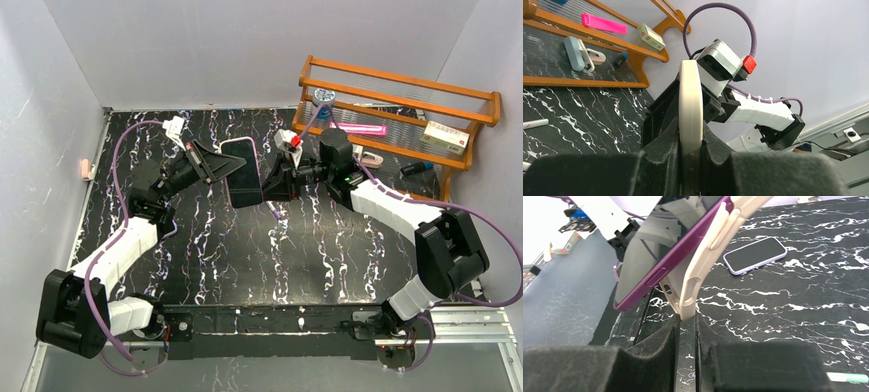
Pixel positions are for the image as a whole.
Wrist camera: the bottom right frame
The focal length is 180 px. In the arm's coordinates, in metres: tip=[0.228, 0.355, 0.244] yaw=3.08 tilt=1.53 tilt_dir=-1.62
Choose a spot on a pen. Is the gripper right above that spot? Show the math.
Pen: pixel (847, 378)
Where the gripper would land: (716, 378)
Gap right in the image ≈ 0.209 m
Gap up in the image ≈ -0.014 m
Image right, in the arm's axes = (cos(yaw), sin(yaw)) = (cos(3.08), sin(3.08)) = (-0.998, 0.062)
Image up, in the arm's axes = (-sin(yaw), cos(yaw)) = (-0.062, -0.998)
Move = gap right × image right + gap up × image up = 0.209 × (-0.998, 0.062) + (-0.014) × (-0.062, -0.998) = (-0.208, 0.027) m
Target = tip + move = (0.228, 0.355) + (-0.208, 0.027) = (0.020, 0.382) m
Length of the move = √((-0.208)² + 0.027²) = 0.210 m
Lined up (within 0.02 m)? 0.210 ≥ 0.02, so no
